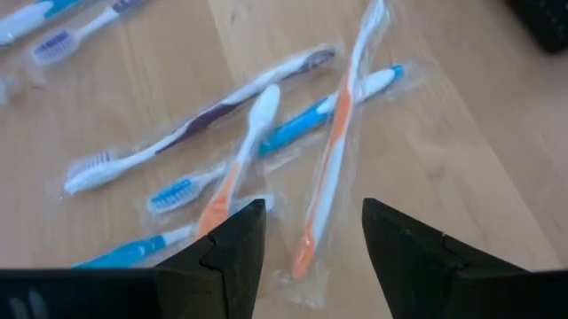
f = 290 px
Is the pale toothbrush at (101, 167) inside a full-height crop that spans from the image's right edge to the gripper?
no
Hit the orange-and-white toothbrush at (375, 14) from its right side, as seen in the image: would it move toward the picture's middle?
yes
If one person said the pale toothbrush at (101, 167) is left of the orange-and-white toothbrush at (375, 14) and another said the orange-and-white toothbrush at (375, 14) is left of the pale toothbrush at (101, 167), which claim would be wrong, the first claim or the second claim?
the second claim
